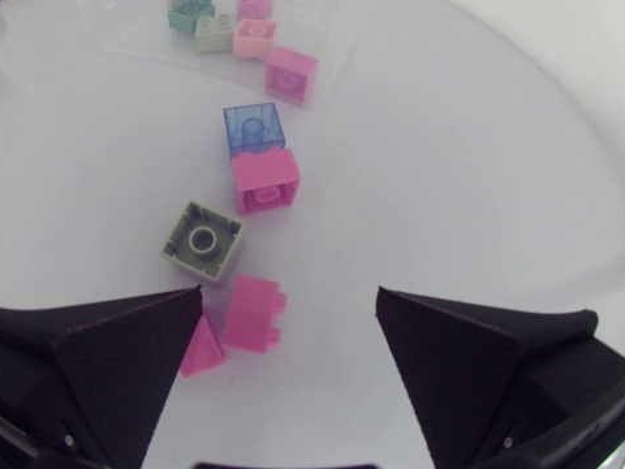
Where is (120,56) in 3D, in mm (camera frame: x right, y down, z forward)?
(-170, -159, 189)

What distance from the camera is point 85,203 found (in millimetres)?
145

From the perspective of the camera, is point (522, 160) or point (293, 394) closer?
point (293, 394)

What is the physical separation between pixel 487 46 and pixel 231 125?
41.7 centimetres

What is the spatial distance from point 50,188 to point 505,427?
24.8cm

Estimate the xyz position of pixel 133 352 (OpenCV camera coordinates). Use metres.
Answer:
(-0.042, 0.029, 0.058)

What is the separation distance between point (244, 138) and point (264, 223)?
1.93 inches

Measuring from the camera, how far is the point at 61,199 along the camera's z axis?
5.55 inches

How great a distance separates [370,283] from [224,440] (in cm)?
11.8

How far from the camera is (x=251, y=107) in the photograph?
6.40 inches

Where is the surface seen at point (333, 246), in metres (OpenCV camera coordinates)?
(0.012, 0.007, 0.167)

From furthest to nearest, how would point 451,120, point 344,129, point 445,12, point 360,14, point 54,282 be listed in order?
1. point 445,12
2. point 360,14
3. point 451,120
4. point 344,129
5. point 54,282

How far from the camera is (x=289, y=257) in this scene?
0.160 metres

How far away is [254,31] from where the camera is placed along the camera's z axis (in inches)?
7.56

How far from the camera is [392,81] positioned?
0.229 meters

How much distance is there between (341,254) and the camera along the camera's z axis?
0.166 meters

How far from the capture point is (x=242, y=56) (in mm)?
202

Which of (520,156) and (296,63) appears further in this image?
(520,156)

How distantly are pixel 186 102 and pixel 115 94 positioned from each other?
0.066 m

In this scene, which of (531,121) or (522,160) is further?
(531,121)

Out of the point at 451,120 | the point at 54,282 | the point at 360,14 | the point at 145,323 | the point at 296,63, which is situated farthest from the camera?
the point at 360,14

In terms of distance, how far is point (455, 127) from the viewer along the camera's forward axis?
0.739ft

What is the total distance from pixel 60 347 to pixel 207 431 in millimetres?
120
